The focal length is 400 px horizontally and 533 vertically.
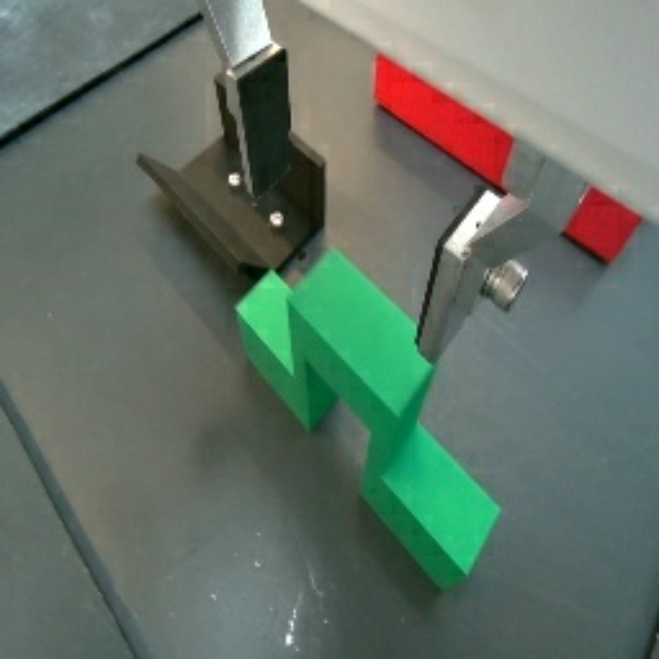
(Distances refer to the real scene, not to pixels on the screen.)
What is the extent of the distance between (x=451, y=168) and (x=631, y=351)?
172mm

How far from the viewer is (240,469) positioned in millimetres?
245

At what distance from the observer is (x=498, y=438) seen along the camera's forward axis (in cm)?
25.1

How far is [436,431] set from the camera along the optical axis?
0.25 meters

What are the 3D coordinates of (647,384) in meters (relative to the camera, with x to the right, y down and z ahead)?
(0.217, 0.028, 0.265)

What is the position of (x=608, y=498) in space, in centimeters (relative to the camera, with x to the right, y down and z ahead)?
(17.0, 7.5, 23.5)

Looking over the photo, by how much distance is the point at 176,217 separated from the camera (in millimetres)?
331

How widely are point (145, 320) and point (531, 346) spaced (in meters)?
0.27

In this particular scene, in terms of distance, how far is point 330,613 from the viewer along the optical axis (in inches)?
8.38

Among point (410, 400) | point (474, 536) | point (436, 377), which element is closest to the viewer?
point (410, 400)

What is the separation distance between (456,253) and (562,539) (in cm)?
19.1

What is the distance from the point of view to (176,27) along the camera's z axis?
0.44m

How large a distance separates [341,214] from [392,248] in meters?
0.05

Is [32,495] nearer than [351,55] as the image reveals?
Yes

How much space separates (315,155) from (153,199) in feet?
0.49

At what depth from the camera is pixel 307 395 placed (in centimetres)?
22.1

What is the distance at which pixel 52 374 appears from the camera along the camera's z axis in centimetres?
27.3

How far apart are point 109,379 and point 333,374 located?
0.578 ft

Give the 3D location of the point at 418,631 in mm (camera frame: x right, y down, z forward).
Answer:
(50, 119, 209)

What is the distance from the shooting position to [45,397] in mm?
266

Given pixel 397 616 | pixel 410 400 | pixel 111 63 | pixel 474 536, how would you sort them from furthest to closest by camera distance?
pixel 111 63 → pixel 397 616 → pixel 474 536 → pixel 410 400

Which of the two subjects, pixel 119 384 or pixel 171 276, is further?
pixel 171 276
